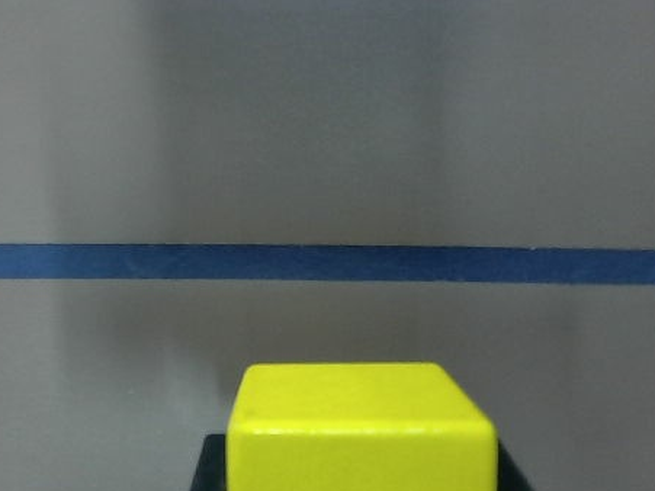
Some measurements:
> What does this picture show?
A glossy yellow block-like object sits at the bottom edge of the view, in front of a grey surface with a straight blue stripe running across it.
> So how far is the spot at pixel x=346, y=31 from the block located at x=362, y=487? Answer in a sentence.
The straight-line distance between the spot at pixel x=346, y=31 and the block located at x=362, y=487 is 14cm.
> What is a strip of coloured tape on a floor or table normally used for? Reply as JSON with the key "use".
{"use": "marking a line or boundary"}
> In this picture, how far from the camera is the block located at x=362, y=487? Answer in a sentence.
Judging by eye, the block located at x=362, y=487 is 13cm from the camera.
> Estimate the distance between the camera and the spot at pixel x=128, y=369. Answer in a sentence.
From the viewpoint of this photo, the spot at pixel x=128, y=369 is 21cm away.
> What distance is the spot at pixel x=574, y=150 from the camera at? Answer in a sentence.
The image puts the spot at pixel x=574, y=150 at a depth of 21cm.
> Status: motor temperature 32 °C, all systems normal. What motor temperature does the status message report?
32 °C
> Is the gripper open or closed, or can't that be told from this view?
Can't be told from this view
